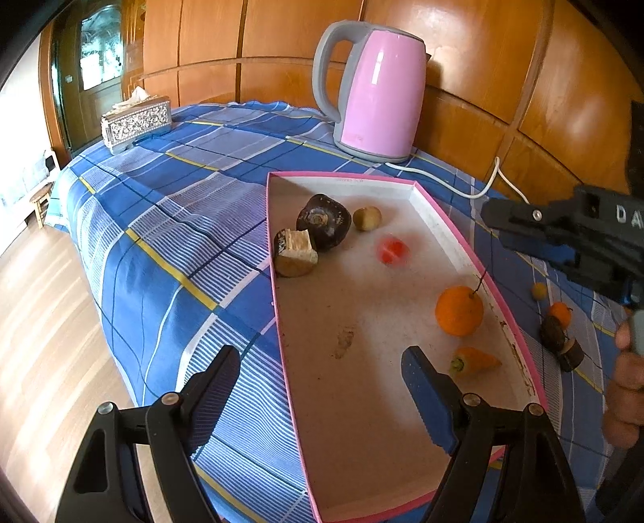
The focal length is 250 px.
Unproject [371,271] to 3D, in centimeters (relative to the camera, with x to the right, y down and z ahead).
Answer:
(4.4, -0.8, 21.1)

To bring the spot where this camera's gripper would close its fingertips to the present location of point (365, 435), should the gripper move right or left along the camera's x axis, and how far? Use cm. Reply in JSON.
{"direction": "right", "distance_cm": 2.8}

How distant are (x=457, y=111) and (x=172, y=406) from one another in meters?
0.612

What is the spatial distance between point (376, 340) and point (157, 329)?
173 millimetres

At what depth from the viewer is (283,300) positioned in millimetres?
181

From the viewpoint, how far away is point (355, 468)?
11.3 centimetres

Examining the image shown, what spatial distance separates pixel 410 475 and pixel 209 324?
0.171 m

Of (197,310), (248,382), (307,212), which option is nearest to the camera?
(248,382)

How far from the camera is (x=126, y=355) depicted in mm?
189

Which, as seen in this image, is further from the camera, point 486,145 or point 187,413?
point 486,145

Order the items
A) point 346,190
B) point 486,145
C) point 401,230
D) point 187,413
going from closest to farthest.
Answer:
point 187,413 < point 401,230 < point 346,190 < point 486,145

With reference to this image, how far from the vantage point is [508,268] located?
0.864 ft

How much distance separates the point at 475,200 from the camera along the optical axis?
1.188 feet

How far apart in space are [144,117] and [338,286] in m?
0.567

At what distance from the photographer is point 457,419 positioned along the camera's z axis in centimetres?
6.1

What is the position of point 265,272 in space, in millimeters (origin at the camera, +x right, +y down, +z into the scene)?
(-44, -6, 195)

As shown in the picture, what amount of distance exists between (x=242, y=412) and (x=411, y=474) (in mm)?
116

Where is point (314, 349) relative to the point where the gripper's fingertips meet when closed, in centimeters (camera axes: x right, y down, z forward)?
(-0.3, 1.1, 3.0)

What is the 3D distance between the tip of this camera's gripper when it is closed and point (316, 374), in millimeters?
31

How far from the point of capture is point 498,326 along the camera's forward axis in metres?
0.174

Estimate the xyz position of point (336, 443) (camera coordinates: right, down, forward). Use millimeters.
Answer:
(10, 96, 123)

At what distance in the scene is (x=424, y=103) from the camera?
1.322 ft

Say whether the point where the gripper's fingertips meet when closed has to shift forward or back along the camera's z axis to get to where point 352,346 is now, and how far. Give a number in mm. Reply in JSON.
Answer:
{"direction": "forward", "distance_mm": 34}

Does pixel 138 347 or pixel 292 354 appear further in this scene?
pixel 138 347

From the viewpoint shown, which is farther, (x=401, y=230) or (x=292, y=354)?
(x=401, y=230)

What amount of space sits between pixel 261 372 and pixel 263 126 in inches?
19.48

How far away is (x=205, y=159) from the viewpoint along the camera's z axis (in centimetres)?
33.1
